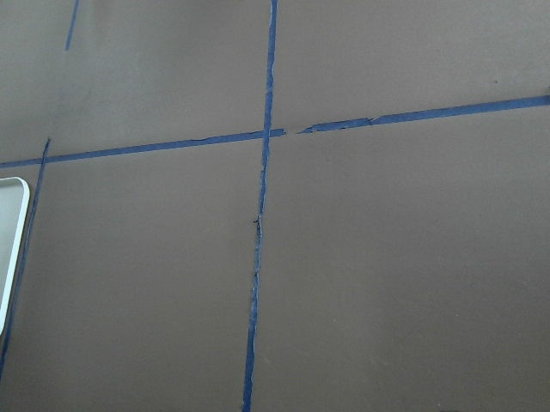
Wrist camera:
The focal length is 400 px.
Q: Pixel x=21, y=203 is how far from the camera?
A: 25.1 inches.
Q: Can you tell if pixel x=326, y=315 is more than 8.6 inches away from the camera? True or false?
A: True.
Q: how far pixel x=500, y=121 from pixel x=418, y=236
A: 5.5 inches.
Q: How far away does pixel x=379, y=357 sit from the point where this was shot?
A: 15.2 inches.
Q: What depth would a depth sensor at the camera report for pixel x=273, y=387?
A: 16.4 inches.
Q: What's the depth of pixel x=500, y=121 in this frame?
A: 15.5 inches.
Q: From the camera, how far is pixel x=418, y=236?
A: 15.7 inches.
Q: camera to pixel x=309, y=380 distance pls
A: 15.9 inches.
